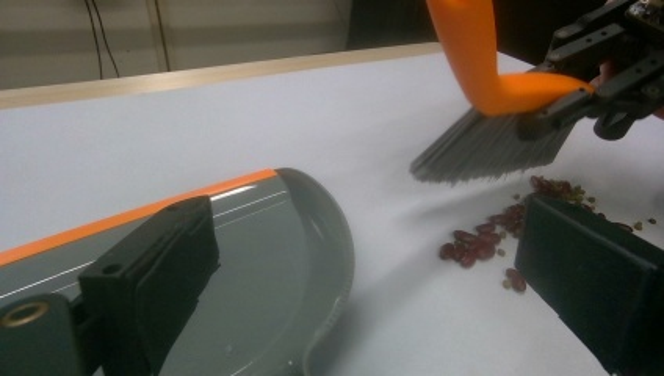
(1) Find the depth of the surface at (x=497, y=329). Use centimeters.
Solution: 18.3 centimeters.
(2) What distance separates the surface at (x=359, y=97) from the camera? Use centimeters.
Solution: 39.5 centimeters.
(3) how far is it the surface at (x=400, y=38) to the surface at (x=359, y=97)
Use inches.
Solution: 45.3 inches.
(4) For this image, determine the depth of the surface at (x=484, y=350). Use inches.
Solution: 6.8 inches.
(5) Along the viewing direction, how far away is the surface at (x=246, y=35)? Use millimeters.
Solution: 1476 millimeters.
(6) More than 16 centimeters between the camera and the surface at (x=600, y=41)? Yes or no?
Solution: Yes.
